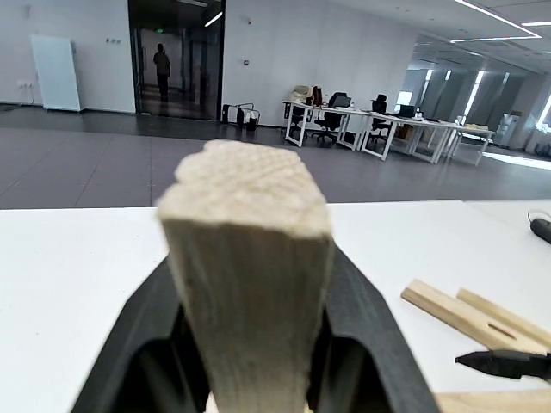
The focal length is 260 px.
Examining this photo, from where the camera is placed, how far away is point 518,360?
0.22 m

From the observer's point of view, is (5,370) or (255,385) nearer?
(255,385)

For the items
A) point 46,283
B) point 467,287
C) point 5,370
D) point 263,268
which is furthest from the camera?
point 467,287

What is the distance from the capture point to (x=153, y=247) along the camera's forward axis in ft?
1.14

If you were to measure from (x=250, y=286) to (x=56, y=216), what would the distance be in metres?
0.43

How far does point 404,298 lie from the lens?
35.6 centimetres

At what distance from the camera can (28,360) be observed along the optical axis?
19.9 cm

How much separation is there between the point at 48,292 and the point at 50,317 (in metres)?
0.03

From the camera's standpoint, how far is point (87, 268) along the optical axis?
0.966ft

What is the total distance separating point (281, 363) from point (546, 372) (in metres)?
0.30

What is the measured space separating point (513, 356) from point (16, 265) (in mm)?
489

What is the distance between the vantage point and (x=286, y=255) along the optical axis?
52mm

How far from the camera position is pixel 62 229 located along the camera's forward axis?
34.6cm

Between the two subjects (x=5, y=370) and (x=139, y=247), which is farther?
(x=139, y=247)

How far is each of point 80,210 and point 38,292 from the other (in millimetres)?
171

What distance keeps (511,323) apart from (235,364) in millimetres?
426

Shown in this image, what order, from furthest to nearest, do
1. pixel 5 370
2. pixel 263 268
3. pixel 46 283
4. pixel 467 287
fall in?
1. pixel 467 287
2. pixel 46 283
3. pixel 5 370
4. pixel 263 268

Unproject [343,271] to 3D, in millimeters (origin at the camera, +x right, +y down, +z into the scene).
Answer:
(18, 14, 68)

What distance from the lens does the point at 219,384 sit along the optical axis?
2.62 inches

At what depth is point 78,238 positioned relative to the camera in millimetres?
334

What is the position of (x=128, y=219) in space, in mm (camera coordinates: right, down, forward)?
(-219, 2, 393)

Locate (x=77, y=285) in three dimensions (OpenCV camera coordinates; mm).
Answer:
(-204, 70, 271)

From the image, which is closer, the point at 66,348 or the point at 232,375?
the point at 232,375
